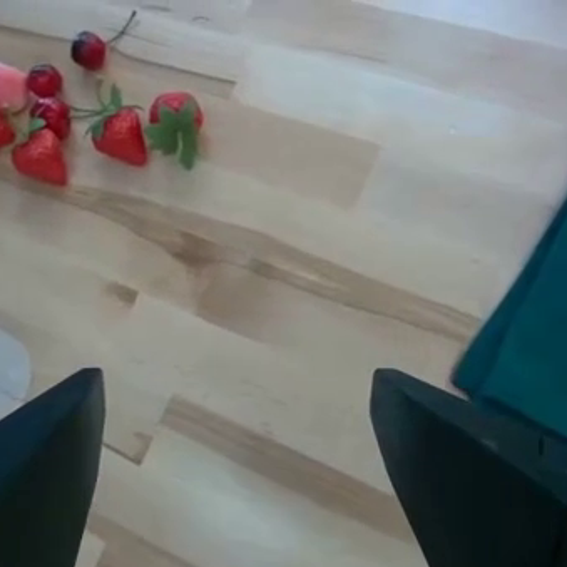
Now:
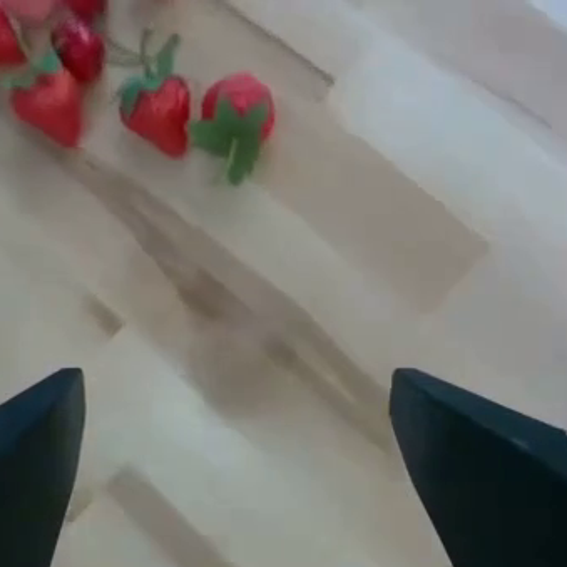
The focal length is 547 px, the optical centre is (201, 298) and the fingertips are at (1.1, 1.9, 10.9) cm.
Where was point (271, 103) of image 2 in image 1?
[196, 102]
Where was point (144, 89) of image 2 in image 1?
[106, 117]
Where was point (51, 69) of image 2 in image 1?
[36, 127]
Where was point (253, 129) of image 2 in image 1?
[189, 120]
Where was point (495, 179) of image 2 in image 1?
[367, 104]
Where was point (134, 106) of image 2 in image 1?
[102, 131]
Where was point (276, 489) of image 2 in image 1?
[295, 369]
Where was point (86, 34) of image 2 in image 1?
[54, 104]
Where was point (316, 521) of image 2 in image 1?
[333, 381]
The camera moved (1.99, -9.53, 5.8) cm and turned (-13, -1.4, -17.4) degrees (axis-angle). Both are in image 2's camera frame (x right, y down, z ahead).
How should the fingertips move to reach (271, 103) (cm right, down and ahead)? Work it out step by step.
In image 1: (196, 102)
Lens distortion: small
Corrected for the turn = (196, 102) rotated by (13, 1.4, 17.4) degrees = (296, -41)
Parallax in y = -41 - 103 = -144 px
Pixels from centre = -41 - 298 = -339 px
Depth = (focal length × move down - pixels from centre × move ahead) / parallax = (547 × (-9.53) - (-339) × 5.8) / (-144) = (-5212.91 - (-1966.2)) / (-144) = -3246.71 / (-144) = 22.5 cm
Right of the camera = (x - centre x) × depth / focal length = (271 - 201) × 22.5 / 547 = 2.9 cm
Down from the camera = (y - centre y) × depth / focal length = (103 - 298) × 22.5 / 547 = -8.0 cm
From the fingertips = (right, down, depth) - fingertips = (2.9, -8.0, 22.5) - (1.1, 1.9, 10.9) = (1.8, -9.9, 11.6) cm
Would the fingertips close on that exact spot? no
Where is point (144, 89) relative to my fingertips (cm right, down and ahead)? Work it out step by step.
In image 1: (106, 117)
Lens distortion: small
Corrected for the turn = (106, 117) rotated by (13, 1.4, 17.4) degrees = (195, -54)
Parallax in y = -54 - 89 = -143 px
Pixels from centre = -54 - 298 = -352 px
Depth = (focal length × move down - pixels from centre × move ahead) / parallax = (547 × (-9.53) - (-352) × 5.8) / (-143) = (-5212.91 - (-2041.6)) / (-143) = -3171.31 / (-143) = 22.2 cm
Right of the camera = (x - centre x) × depth / focal length = (144 - 201) × 22.2 / 547 = -2.3 cm
Down from the camera = (y - centre y) × depth / focal length = (89 - 298) × 22.2 / 547 = -8.5 cm
From the fingertips = (right, down, depth) - fingertips = (-2.3, -8.5, 22.2) - (1.1, 1.9, 10.9) = (-3.4, -10.4, 11.3) cm
Would the fingertips close on that exact spot? no
